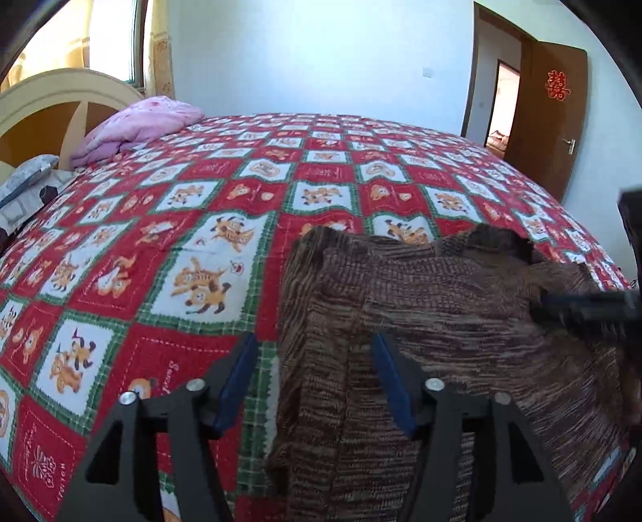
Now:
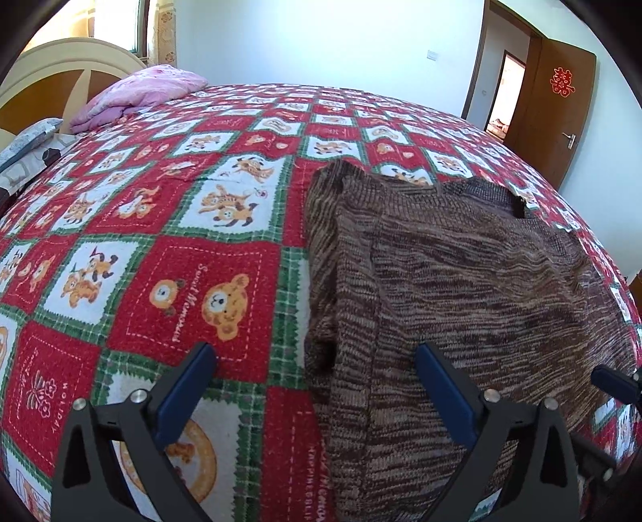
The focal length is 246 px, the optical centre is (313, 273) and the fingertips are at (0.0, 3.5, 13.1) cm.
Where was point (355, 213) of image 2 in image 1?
[332, 304]
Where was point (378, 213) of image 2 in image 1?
[360, 303]
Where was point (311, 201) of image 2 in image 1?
[286, 283]
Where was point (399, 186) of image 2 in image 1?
[392, 249]
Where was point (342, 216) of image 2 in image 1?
[314, 313]
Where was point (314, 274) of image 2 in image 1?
[283, 385]
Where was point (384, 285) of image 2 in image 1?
[360, 396]
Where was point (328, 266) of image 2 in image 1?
[297, 377]
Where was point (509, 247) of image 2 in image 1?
[515, 322]
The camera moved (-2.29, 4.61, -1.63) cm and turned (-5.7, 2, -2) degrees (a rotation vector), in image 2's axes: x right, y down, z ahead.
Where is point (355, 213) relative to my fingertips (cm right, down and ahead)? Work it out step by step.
Same point in image 1: (332, 304)
Lens distortion: small
Corrected for the turn = (332, 304) rotated by (5.7, -2, 2) degrees = (323, 280)
Disparity in y = 280 - 213 = 67 px
Pixels from centre = 280 - 273 = 7 px
Depth = (focal length × move down - pixels from centre × move ahead) / disparity = (246 × 4.61 - 7 × (-1.63)) / 67 = (1134.06 - (-11.41)) / 67 = 1145.47 / 67 = 17.1 cm
Right of the camera = (x - centre x) × depth / focal length = (355 - 313) × 17.1 / 246 = 2.9 cm
Down from the camera = (y - centre y) × depth / focal length = (213 - 273) × 17.1 / 246 = -4.2 cm
From the fingertips = (right, down, depth) - fingertips = (2.9, -4.2, 17.1) - (0.0, 3.5, 13.1) = (2.9, -7.7, 4.0) cm
Would the fingertips close on that exact spot? no
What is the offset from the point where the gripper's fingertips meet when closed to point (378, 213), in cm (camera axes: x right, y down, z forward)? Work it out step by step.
Same point in image 1: (360, 303)
Lens distortion: small
Corrected for the turn = (360, 303) rotated by (5.7, -2, 2) degrees = (350, 280)
Disparity in y = 280 - 213 = 67 px
Pixels from centre = 280 - 273 = 7 px
Depth = (focal length × move down - pixels from centre × move ahead) / disparity = (246 × 4.61 - 7 × (-1.63)) / 67 = (1134.06 - (-11.41)) / 67 = 1145.47 / 67 = 17.1 cm
Right of the camera ≈ 4.7 cm
Down from the camera ≈ -4.3 cm
From the fingertips = (right, down, depth) - fingertips = (4.7, -4.3, 17.1) - (0.0, 3.5, 13.1) = (4.7, -7.8, 4.0) cm
Would the fingertips close on that exact spot? no
